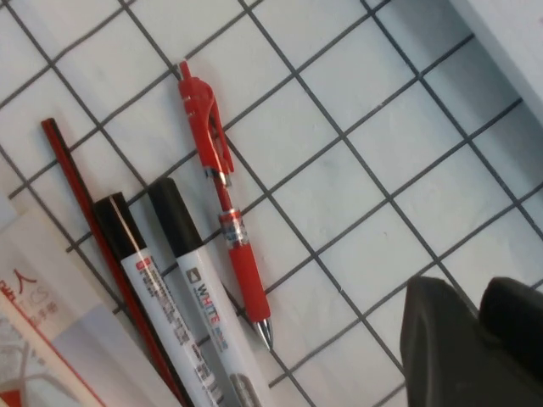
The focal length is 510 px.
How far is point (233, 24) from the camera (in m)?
0.259
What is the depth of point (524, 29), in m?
0.225
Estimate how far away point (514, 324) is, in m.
0.094
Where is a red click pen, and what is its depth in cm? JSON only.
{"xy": [230, 208], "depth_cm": 25.1}
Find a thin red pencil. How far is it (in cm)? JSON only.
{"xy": [81, 181], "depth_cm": 26.0}
